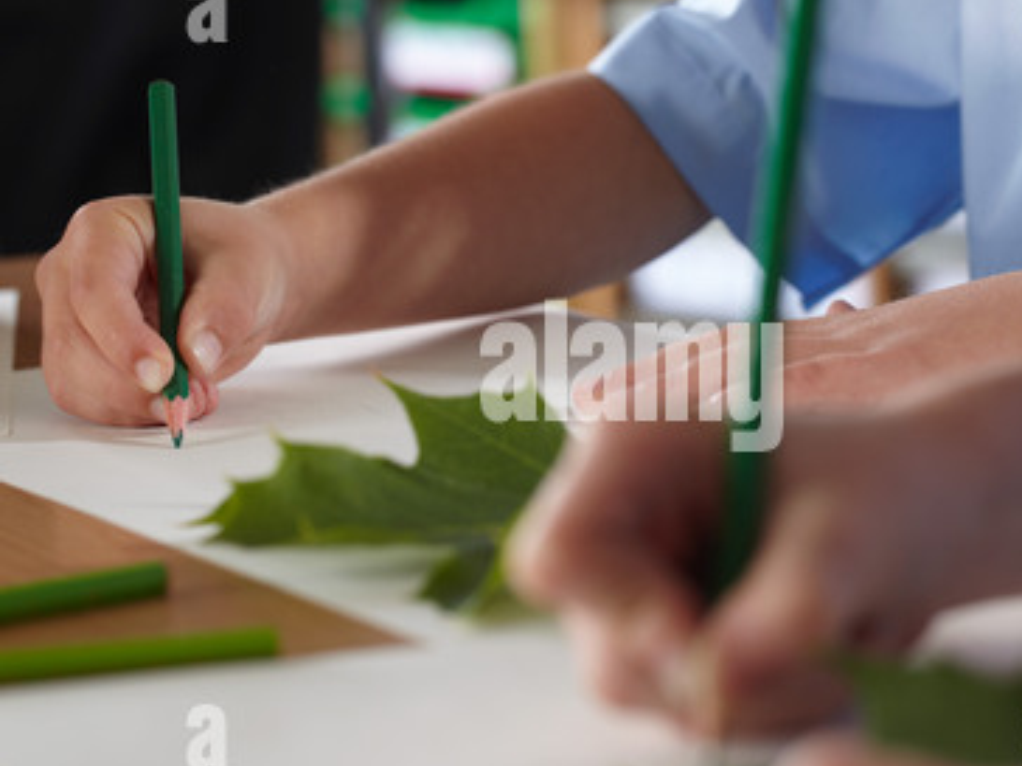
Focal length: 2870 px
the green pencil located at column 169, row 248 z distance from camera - 36.0 in.
